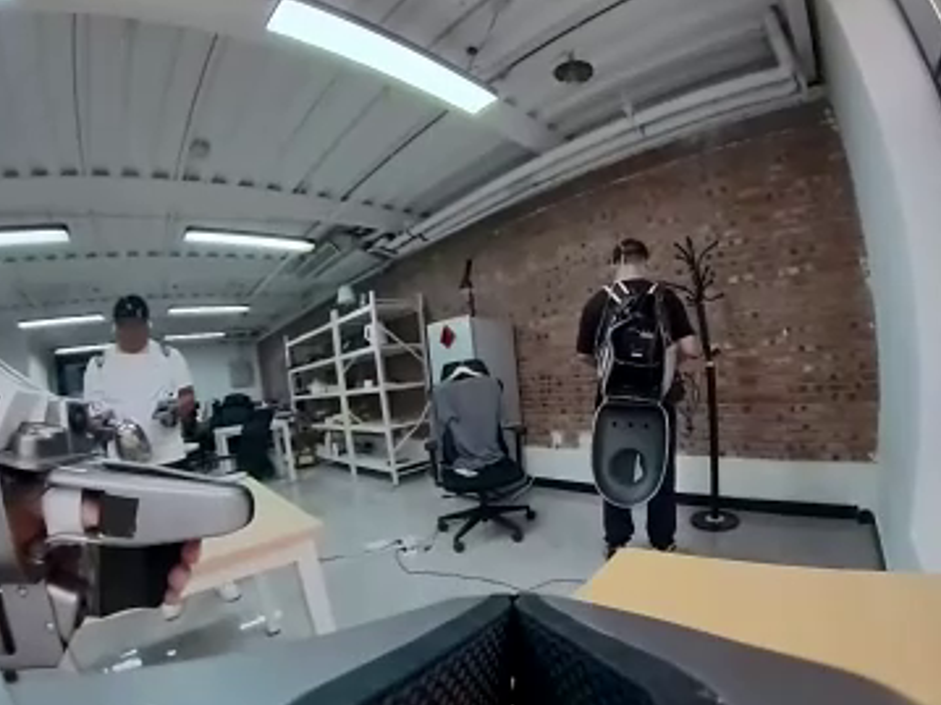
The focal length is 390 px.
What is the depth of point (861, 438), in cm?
188.7
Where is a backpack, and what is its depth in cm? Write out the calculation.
Location: (633, 368)
Edges: (634, 292), (634, 399)
Size in pixels = 399 - 292 = 107 px
True size ~ 48.4 cm
Depth = focal length * true size / size in pixels = 390 * 48.4 / 107 = 176.4 cm
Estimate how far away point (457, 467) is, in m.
2.590
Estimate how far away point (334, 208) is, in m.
3.475
